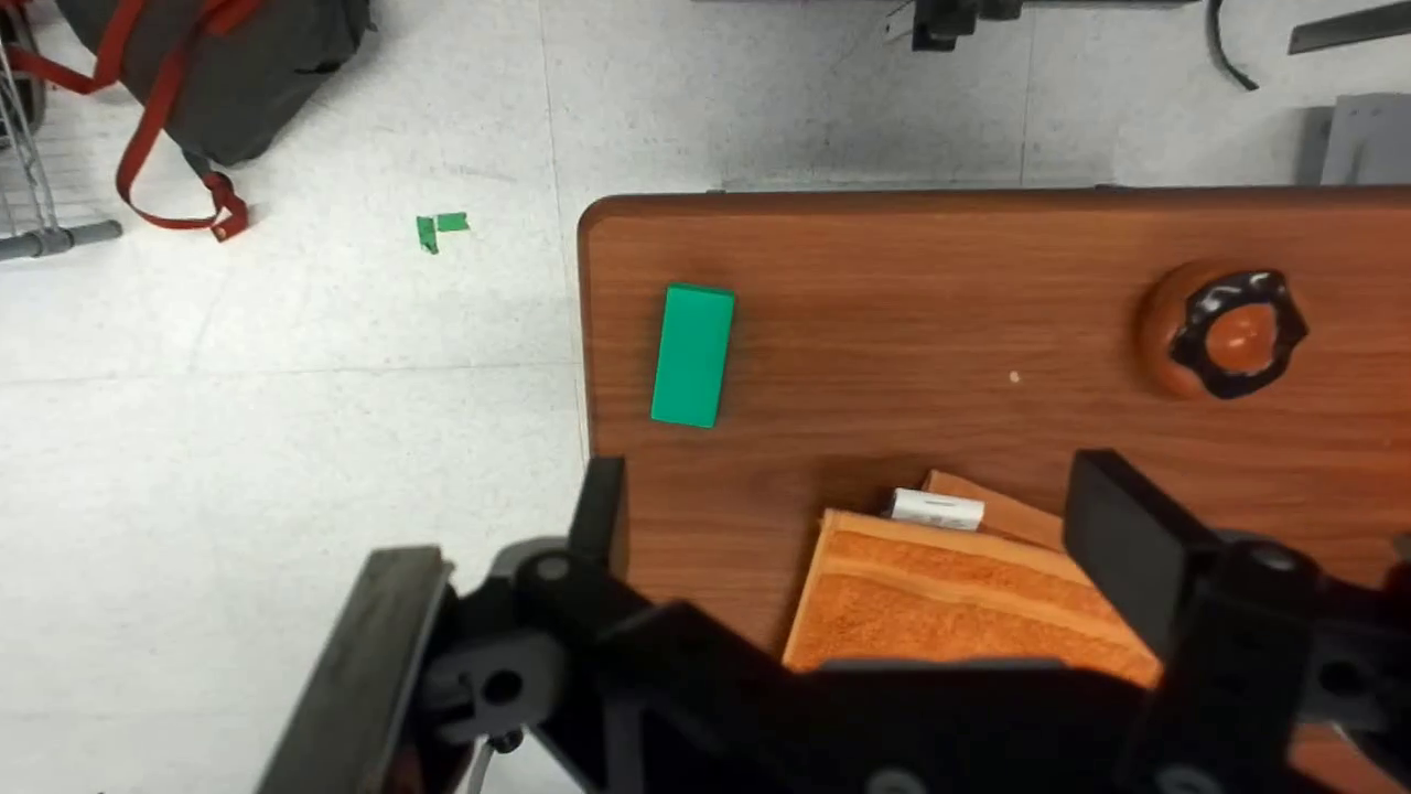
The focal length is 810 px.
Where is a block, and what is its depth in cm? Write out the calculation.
Location: (698, 315)
Edges: (683, 423), (701, 287)
Size in the image = √((701 − 683)² + (423 − 287)²) = 137 px
True size ≈ 6.0 cm
Distance = focal length × true size ÷ size in the image = 810 × 6.0 ÷ 137 = 35.5 cm
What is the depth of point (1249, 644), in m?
0.091
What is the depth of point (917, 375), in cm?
36.0
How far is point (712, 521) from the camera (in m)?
0.389
